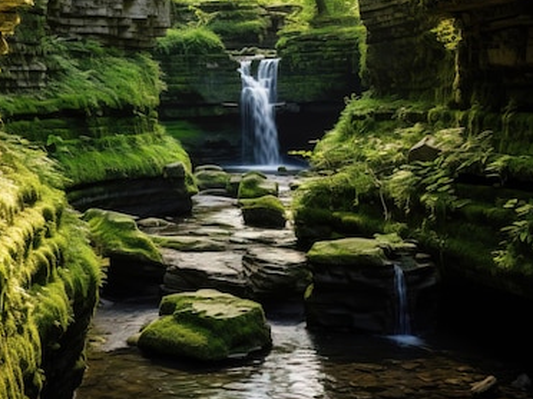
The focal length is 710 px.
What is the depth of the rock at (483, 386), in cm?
821.9
